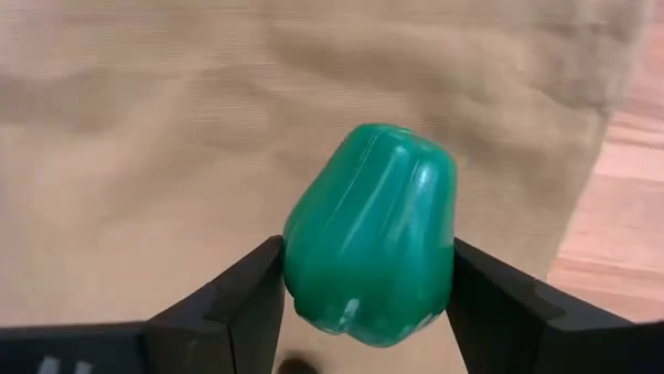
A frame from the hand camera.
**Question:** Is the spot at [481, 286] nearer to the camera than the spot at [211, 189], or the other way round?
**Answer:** spot at [481, 286]

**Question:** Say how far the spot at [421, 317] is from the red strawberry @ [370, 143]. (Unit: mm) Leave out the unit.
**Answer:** Can't see any red strawberry

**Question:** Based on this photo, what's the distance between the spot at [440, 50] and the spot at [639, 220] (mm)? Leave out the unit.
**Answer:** 111

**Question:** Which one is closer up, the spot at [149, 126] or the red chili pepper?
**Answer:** Can't see any red chili pepper

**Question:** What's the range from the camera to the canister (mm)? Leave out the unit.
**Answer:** Can't see any canister

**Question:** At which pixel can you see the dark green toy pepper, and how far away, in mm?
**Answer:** [373, 234], 83mm

